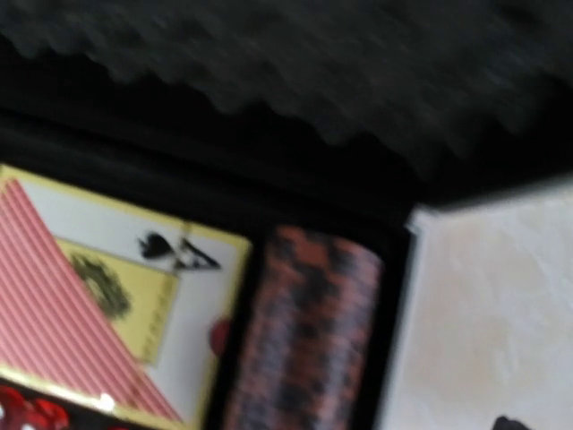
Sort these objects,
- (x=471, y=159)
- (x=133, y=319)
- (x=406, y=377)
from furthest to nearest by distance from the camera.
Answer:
(x=406, y=377), (x=133, y=319), (x=471, y=159)

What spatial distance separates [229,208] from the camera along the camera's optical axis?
5.79 inches

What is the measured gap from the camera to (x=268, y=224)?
0.484 feet

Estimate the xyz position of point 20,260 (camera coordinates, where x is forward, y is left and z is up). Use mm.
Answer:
(136, 86, -15)

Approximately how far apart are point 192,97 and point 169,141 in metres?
0.016

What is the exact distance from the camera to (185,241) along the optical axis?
0.146m

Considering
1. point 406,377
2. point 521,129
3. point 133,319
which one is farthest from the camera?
point 406,377

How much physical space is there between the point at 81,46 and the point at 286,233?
85 mm

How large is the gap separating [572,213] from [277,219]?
157mm

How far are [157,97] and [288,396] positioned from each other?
9.9cm

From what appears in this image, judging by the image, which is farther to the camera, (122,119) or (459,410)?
(459,410)

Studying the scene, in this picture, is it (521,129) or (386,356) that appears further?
(386,356)

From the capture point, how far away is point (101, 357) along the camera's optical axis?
0.440ft

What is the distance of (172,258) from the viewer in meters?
0.144

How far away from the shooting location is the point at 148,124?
0.458 feet

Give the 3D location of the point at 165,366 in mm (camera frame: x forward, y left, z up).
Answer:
(136, 37, -47)

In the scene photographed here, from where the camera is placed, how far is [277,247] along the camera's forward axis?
144 mm

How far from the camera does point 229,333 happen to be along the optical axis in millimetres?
142

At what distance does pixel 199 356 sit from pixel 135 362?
20mm

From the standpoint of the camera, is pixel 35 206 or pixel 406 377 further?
pixel 406 377

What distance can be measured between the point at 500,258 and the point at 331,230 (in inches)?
3.78

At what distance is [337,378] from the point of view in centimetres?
12.9

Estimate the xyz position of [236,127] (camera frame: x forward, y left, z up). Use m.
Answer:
(0.141, 0.014, 0.027)
